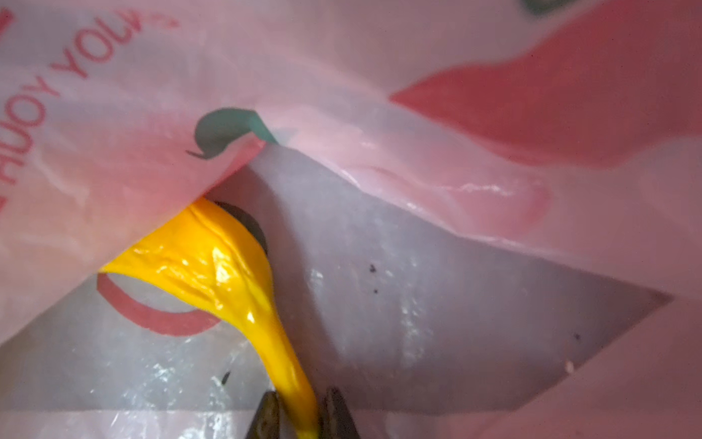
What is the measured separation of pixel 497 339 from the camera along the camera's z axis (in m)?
0.102

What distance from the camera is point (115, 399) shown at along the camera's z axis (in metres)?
0.094

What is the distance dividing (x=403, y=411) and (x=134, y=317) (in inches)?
3.33

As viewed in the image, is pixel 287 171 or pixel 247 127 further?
pixel 287 171

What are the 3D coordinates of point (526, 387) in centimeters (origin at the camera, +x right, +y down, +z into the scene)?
(4.6, 4.2, 10.0)

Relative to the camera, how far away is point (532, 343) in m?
0.102

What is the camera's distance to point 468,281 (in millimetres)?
104

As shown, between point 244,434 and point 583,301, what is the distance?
10.0cm

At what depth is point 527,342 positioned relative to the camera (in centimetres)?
10.2

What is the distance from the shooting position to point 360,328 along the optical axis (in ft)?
0.330

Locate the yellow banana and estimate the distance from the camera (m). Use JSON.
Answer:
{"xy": [217, 261], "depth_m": 0.093}

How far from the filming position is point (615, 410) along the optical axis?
0.330 feet

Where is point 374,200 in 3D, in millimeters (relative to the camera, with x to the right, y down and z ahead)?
(6, -6, 106)

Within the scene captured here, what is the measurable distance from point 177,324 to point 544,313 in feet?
0.348

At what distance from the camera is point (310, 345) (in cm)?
9.9

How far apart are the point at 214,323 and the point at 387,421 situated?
5.6cm
